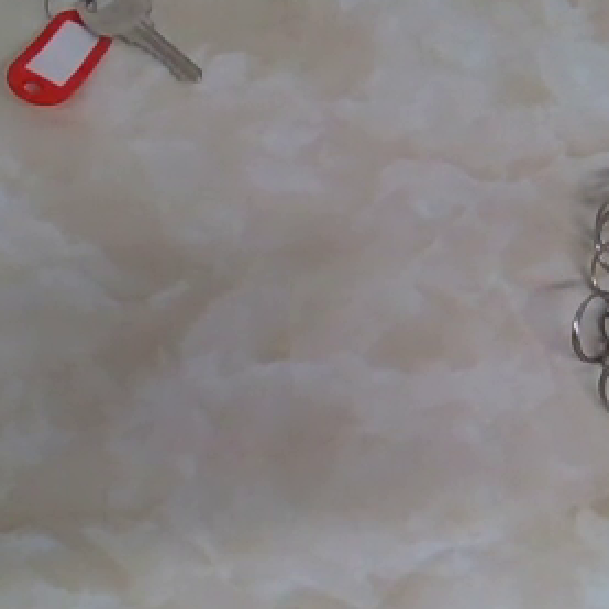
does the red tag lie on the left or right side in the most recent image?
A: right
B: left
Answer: B
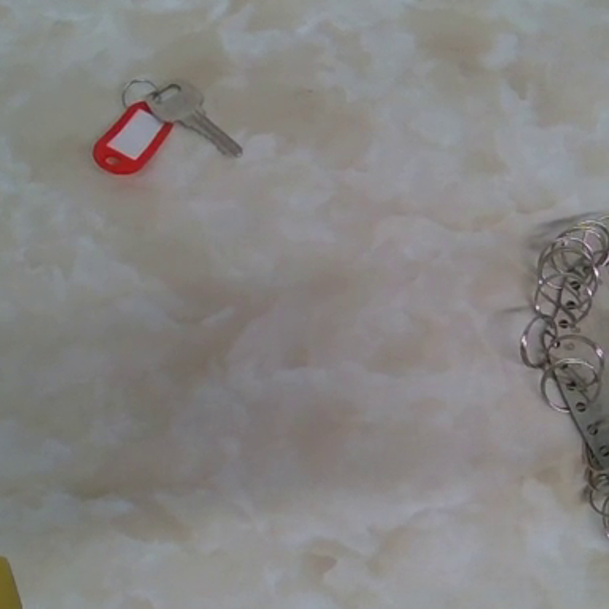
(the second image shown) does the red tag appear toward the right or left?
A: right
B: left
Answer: B
